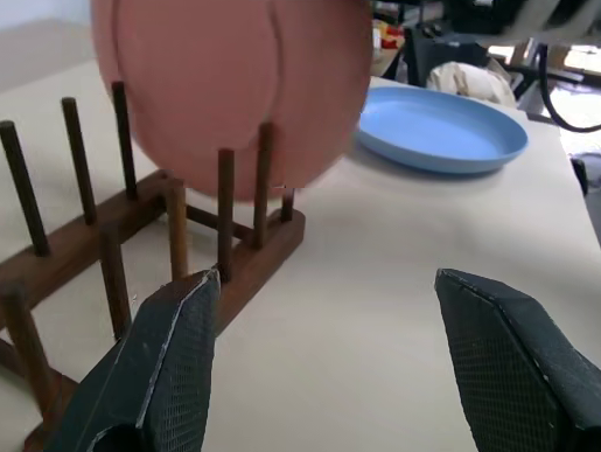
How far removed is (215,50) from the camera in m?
0.231

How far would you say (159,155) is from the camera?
283mm

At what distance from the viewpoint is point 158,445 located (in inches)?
2.35

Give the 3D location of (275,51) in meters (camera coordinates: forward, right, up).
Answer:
(0.212, -0.011, 0.079)

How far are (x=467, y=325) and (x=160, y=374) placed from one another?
5.8 centimetres

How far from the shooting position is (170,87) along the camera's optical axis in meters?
0.253

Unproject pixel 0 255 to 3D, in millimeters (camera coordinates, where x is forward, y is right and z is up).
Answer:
(263, -177, -17)

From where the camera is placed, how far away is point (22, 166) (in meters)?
0.217

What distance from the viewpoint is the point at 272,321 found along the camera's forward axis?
9.72 inches

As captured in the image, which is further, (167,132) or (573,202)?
(573,202)

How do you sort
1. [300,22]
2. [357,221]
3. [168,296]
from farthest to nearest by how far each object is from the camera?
[357,221]
[300,22]
[168,296]

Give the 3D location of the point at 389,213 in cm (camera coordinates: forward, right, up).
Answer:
(35.8, 6.8, 1.0)

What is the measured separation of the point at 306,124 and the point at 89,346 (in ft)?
0.501

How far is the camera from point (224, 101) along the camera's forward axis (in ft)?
0.796

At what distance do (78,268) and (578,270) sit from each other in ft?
1.082

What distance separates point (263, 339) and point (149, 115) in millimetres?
145

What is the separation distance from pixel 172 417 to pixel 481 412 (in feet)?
0.178

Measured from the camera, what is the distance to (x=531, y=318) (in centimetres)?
7.4

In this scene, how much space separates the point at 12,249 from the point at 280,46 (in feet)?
0.649

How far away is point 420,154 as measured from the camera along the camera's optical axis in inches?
16.08

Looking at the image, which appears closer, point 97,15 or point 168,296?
point 168,296

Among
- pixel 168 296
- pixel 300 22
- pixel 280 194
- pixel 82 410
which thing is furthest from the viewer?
pixel 280 194

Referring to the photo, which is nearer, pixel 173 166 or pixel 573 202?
pixel 173 166
